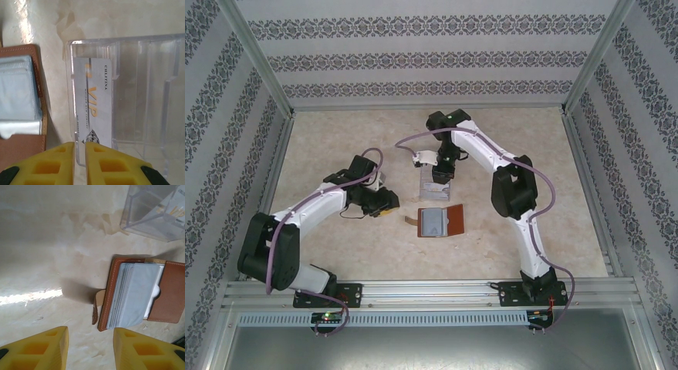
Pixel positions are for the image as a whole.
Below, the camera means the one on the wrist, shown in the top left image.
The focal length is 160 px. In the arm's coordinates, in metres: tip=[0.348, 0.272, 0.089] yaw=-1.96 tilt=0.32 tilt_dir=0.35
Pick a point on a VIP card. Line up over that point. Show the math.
VIP card: at (97, 103)
Going straight down, the gripper lands at: (91, 118)
Offset right in the picture ≈ 0.006 m
Offset up in the picture ≈ 0.015 m
Picture right, in the arm's axes = (cos(yaw), sin(yaw)) = (cos(-1.96), sin(-1.96)) = (-0.379, -0.925)
Picture up, in the arm's axes = (-sin(yaw), cos(yaw)) = (0.925, -0.379)
Move = offset right × picture right + offset up × picture up = 0.006 × (-0.379, -0.925) + 0.015 × (0.925, -0.379) = (0.012, -0.011) m
New position = tip + move = (0.348, 0.272) + (0.012, -0.011) = (0.360, 0.261) m
Length of the move = √(0.012² + (-0.011)²) = 0.016 m
Lined up before moving (within 0.02 m)? 0.016 < 0.02, so yes
